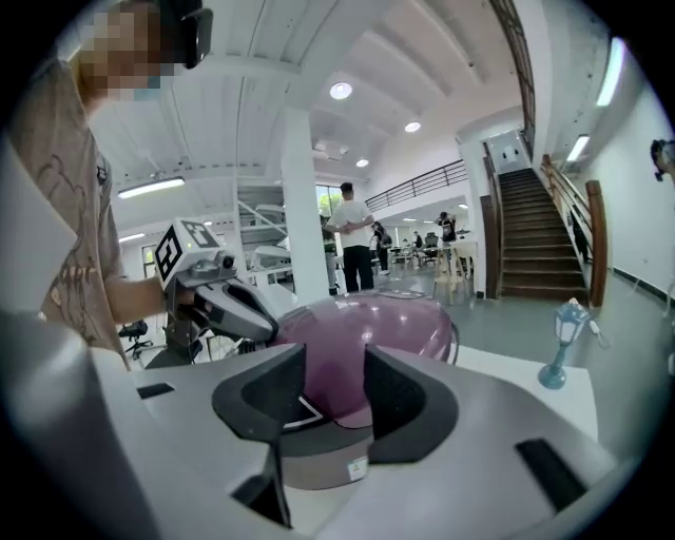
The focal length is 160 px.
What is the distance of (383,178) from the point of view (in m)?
7.051

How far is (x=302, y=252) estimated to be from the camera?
136.4 centimetres

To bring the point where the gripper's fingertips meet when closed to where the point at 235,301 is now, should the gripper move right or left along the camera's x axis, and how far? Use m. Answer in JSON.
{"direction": "left", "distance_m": 0.115}

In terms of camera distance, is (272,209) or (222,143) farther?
(222,143)

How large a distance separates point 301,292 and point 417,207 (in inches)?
262.33

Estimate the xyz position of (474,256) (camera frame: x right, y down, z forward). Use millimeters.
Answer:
(1936, -145, 1840)

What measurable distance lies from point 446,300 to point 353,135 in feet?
23.069

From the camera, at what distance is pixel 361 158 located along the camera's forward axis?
23.076ft

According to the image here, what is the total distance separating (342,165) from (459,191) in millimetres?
5266

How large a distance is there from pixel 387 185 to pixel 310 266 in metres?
7.318

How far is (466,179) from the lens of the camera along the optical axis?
4.269 m

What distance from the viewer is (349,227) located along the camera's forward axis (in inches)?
77.32

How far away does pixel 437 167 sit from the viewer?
16.783 ft

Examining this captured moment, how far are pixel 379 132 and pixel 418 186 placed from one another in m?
2.891

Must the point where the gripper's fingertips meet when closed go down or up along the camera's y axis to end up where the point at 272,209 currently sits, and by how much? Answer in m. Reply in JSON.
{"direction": "up", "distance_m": 0.631}

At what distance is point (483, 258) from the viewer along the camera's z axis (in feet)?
5.288

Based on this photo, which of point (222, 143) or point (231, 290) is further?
point (222, 143)

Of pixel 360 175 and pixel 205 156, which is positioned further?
pixel 360 175

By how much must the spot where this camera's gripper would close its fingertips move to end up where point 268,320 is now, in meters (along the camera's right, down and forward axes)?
(-0.074, 0.010, 0.069)

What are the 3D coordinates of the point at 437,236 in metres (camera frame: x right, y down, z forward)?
(3.557, -1.076, 5.066)

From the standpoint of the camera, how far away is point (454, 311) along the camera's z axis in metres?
1.608

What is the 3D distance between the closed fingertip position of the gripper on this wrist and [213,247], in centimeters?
20.0

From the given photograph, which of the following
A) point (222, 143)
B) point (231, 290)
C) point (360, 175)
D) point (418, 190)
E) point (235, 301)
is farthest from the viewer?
point (360, 175)

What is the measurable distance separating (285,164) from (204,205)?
144.58 inches

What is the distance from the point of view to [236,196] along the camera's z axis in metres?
1.234

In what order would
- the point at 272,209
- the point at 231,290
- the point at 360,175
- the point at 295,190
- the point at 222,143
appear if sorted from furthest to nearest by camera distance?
the point at 360,175
the point at 222,143
the point at 272,209
the point at 295,190
the point at 231,290

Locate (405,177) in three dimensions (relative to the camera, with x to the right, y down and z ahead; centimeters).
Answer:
(304.3, -397.2, 621.6)
